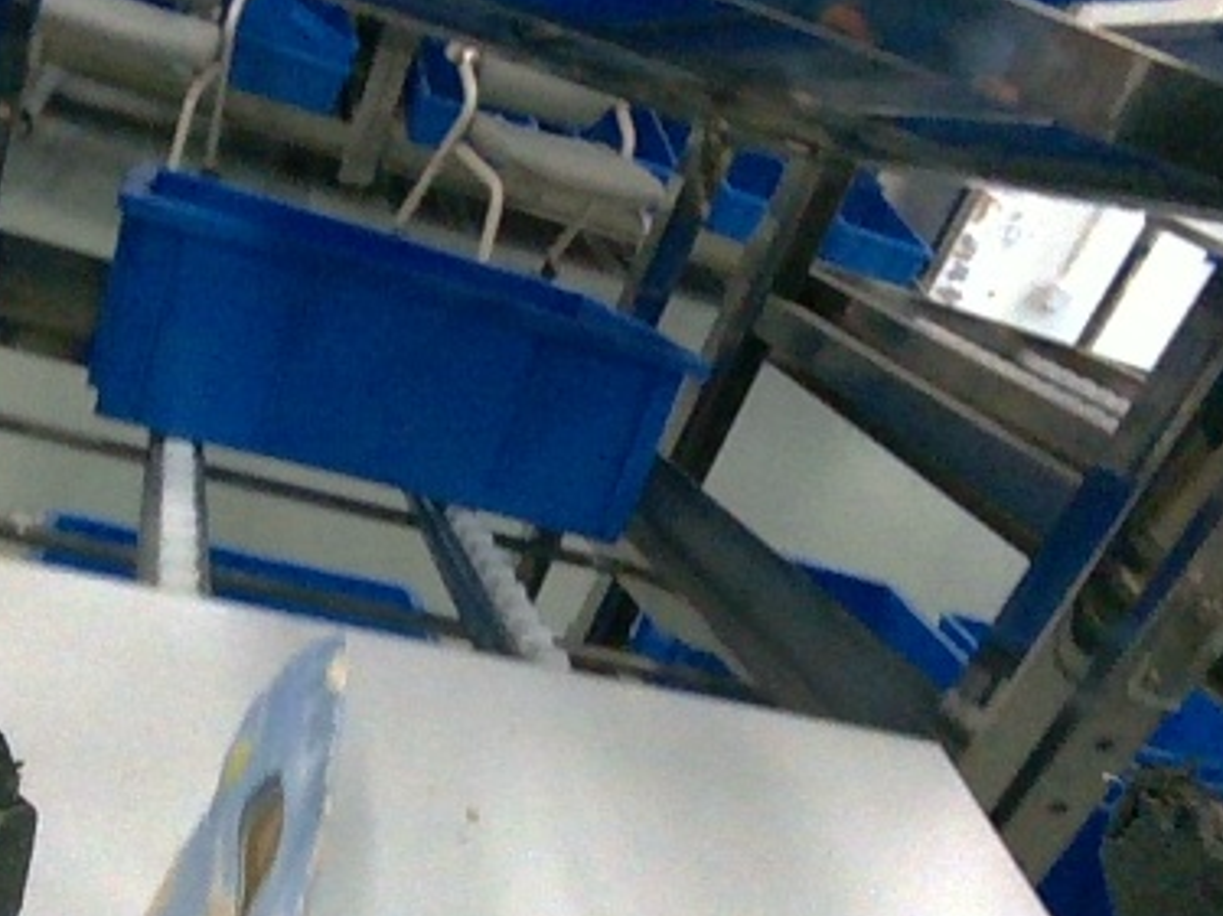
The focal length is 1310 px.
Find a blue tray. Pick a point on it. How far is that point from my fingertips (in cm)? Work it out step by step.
Where the fingertips would meet: pixel (569, 783), depth ≈ 10.1 cm
Blue tray: pixel (272, 327), depth ≈ 98.4 cm
Ahead = object depth - fingertip depth = 98.4 - 10.1 = 88.3 cm
Right of the fingertips ≈ -14.5 cm
Down from the fingertips ≈ -14.3 cm
Total distance = sqrt(ahead^2 + right^2 + down^2) = sqrt(88.3^2 + (-14.5)^2 + (-14.3)^2) = 90.6 cm
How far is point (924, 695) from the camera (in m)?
0.802
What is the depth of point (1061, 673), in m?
0.683
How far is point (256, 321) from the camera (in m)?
0.980
